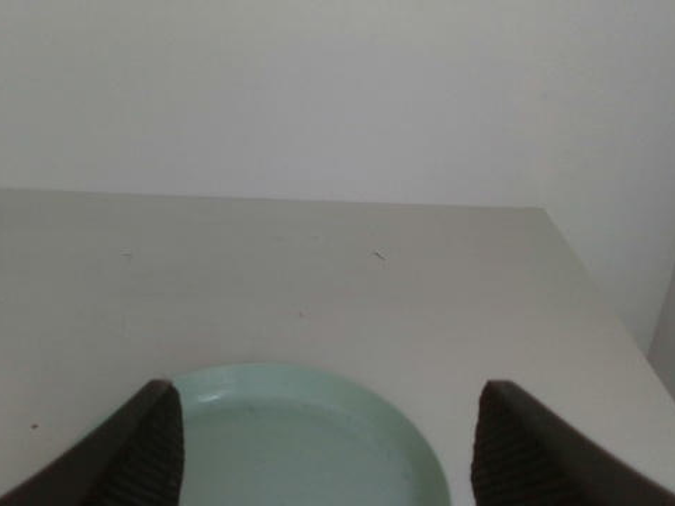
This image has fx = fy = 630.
viewer distance to the point at (487, 103) = 62.0 centimeters
the point at (228, 252) or the point at (411, 215) farther away = The point at (411, 215)
range to the point at (495, 418) = 10.9 centimeters
the point at (411, 215) to the point at (228, 252) straight line = 19.4 centimeters
the point at (78, 79) observed depth = 60.6 centimeters
measured depth of the point at (442, 82) = 61.0 centimeters
the point at (307, 173) camera distance = 65.2 centimeters
